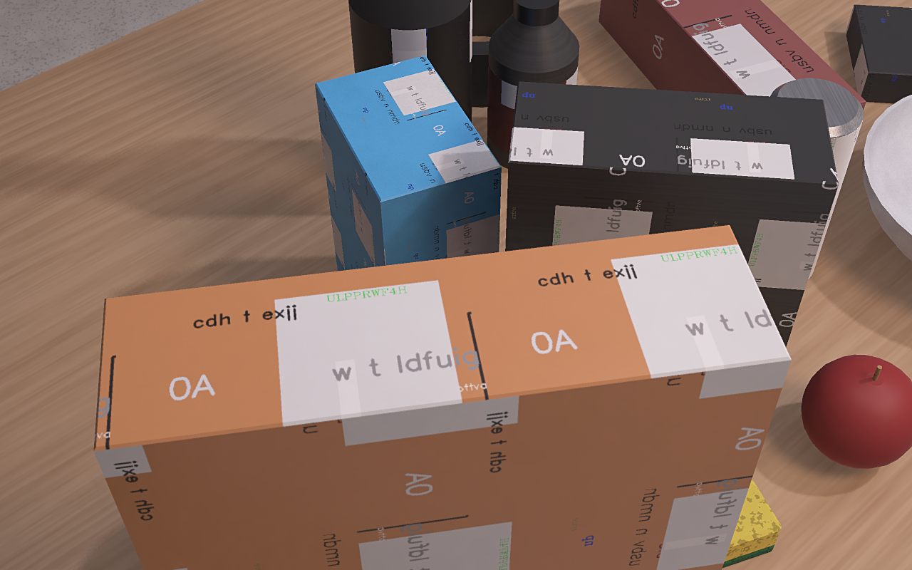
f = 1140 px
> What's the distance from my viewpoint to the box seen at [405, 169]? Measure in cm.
57.3 centimeters
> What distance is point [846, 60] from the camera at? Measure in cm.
89.6 centimeters
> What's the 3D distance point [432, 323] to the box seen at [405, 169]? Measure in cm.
24.3 centimeters
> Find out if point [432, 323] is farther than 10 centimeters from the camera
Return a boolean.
true
